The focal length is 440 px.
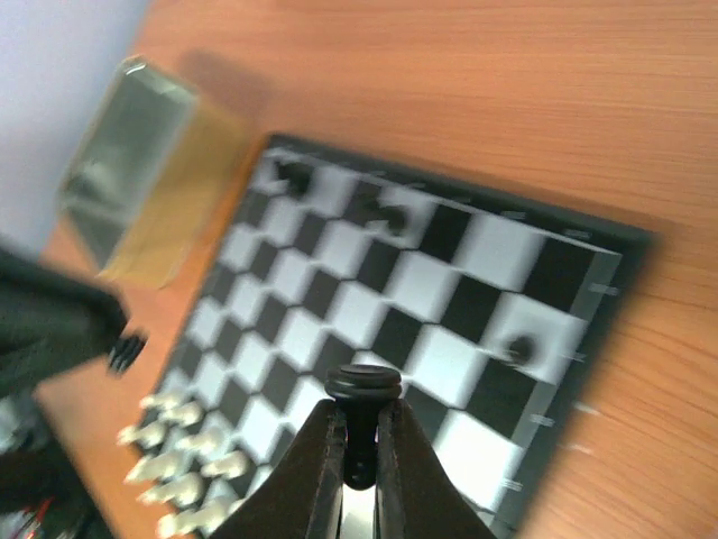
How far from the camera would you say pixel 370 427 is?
85mm

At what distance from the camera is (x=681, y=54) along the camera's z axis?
0.209 m

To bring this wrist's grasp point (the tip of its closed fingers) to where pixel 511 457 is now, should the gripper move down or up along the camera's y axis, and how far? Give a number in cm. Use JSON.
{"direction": "down", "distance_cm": 5.2}

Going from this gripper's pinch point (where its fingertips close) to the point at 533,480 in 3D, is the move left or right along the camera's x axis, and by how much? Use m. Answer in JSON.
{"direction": "right", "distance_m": 0.074}

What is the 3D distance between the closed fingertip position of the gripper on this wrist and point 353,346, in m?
0.162

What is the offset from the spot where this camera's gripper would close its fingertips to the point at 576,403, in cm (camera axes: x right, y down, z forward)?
(9.1, 2.6, 9.0)

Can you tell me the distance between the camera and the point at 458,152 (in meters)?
0.267

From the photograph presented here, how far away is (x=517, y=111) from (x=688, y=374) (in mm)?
158

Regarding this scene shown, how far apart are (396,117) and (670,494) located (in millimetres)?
252

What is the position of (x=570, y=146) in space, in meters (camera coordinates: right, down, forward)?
(0.111, -0.063, 0.229)

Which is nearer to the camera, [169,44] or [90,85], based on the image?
[169,44]

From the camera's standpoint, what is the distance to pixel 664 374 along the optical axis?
0.183 metres

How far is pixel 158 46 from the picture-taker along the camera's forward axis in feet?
1.836

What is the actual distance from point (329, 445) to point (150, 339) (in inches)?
15.23

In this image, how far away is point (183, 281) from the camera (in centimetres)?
40.1

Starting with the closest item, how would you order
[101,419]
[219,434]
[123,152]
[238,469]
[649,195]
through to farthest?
[649,195]
[238,469]
[219,434]
[101,419]
[123,152]

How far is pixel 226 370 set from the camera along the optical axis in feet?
1.033

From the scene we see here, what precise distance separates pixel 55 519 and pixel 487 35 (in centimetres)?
56.3

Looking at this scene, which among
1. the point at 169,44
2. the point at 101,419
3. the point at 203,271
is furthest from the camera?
the point at 169,44

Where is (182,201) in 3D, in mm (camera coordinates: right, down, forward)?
(-153, -57, 379)

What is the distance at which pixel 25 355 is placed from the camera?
0.437 feet

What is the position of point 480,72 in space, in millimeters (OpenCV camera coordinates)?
(76, -121, 271)

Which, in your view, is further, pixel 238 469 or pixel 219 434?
pixel 219 434

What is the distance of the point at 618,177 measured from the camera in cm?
21.2

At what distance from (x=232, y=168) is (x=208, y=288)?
0.115m

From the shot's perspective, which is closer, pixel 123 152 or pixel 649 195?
pixel 649 195

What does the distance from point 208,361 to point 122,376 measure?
0.497 ft
